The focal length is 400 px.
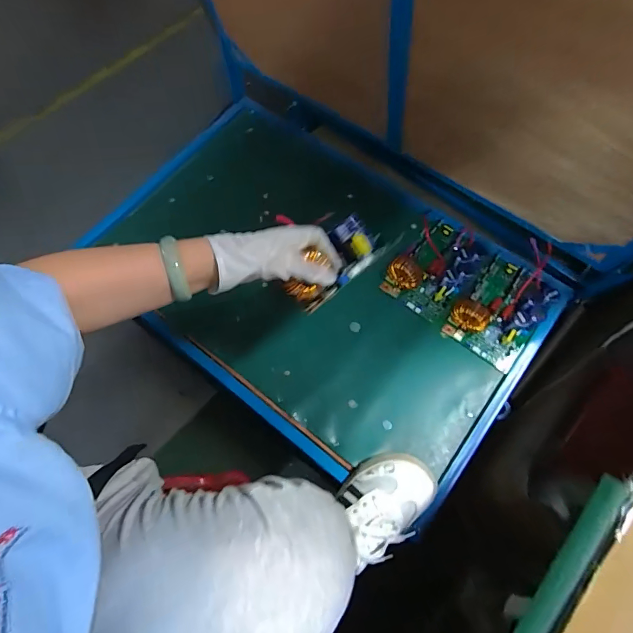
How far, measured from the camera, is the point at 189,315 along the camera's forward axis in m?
0.767

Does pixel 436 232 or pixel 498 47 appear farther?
pixel 436 232

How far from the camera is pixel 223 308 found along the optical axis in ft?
2.570

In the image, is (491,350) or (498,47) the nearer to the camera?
(498,47)

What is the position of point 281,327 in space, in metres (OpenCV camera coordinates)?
(-0.068, 0.020, 0.777)

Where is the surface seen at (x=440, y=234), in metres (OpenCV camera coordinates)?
(0.259, -0.171, 0.844)

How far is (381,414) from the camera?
0.712 m

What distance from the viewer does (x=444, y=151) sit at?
685mm

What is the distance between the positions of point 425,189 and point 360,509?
0.770 meters

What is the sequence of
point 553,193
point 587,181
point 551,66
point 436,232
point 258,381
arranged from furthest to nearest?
point 436,232, point 258,381, point 553,193, point 587,181, point 551,66

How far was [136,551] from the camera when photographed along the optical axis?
0.310m

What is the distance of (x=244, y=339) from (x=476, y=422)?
1.453ft

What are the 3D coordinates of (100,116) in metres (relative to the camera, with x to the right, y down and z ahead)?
(-0.817, -0.756, 1.527)

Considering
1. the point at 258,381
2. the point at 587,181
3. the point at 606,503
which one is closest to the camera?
the point at 606,503

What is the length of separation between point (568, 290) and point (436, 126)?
1.304ft

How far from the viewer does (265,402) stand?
719 mm

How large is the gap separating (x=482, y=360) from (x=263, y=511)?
560 millimetres

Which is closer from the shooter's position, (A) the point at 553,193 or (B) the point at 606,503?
(B) the point at 606,503

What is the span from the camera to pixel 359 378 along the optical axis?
2.411 ft

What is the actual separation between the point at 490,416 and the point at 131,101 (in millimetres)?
1573

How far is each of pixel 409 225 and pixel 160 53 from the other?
4.133 ft

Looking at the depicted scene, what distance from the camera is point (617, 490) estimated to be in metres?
0.316

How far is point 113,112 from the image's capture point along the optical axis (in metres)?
1.508
